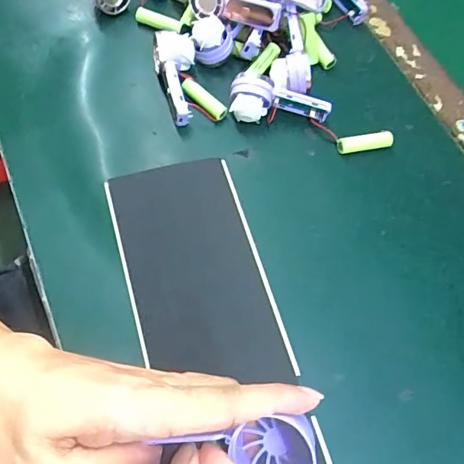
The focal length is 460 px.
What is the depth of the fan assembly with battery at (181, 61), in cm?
44.1
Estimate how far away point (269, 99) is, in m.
0.411
